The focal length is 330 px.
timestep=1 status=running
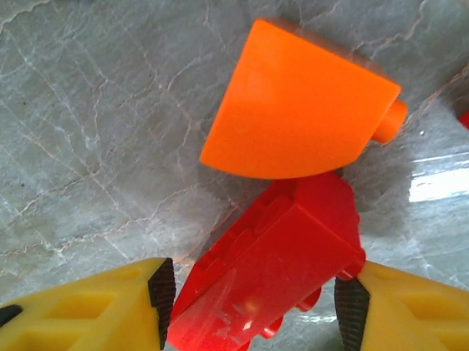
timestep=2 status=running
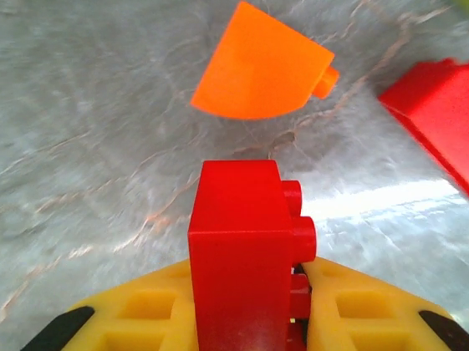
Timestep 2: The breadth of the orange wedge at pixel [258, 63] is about 1.1 inches.
